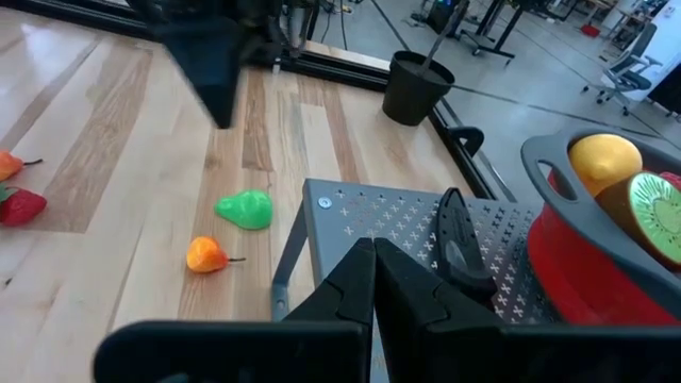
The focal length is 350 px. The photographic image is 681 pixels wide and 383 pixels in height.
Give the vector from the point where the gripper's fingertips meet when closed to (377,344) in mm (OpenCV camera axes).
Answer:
(7, 55, 59)

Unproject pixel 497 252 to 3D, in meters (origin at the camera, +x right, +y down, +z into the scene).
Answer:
(0.113, 0.043, 0.250)

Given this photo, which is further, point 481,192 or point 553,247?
point 481,192

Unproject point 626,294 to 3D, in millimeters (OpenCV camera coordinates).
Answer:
(140, 49, 168)

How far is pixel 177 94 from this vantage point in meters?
0.494

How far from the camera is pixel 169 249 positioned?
319 mm

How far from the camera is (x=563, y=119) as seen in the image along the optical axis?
370.5 centimetres

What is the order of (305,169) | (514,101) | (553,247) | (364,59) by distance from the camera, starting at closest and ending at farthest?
(553,247) < (305,169) < (364,59) < (514,101)

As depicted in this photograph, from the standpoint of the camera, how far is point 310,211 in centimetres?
22.6

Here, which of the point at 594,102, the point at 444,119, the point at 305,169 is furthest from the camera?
the point at 594,102

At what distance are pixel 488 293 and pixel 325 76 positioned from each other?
566 millimetres

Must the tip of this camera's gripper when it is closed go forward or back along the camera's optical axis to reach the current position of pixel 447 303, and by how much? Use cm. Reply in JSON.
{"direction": "back", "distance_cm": 4.5}

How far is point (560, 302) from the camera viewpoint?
0.210 m

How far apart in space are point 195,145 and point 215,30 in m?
0.230

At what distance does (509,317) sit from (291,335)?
0.215 metres

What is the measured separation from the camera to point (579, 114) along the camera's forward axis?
13.121ft

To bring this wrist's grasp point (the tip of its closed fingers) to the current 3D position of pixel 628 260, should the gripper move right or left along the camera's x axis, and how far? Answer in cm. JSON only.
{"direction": "right", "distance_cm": 11.1}

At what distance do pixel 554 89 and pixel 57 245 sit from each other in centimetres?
527.0

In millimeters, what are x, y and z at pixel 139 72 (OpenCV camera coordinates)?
(-293, -176, 501)

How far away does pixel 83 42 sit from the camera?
0.514 m

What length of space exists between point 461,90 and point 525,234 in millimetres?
3415

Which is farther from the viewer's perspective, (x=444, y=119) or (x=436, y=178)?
(x=444, y=119)

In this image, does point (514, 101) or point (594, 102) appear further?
point (594, 102)

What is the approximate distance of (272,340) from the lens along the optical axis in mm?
35

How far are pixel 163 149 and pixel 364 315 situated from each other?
41.5 centimetres

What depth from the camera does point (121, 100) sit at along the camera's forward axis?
1.464 ft

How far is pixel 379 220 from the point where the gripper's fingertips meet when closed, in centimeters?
12.7
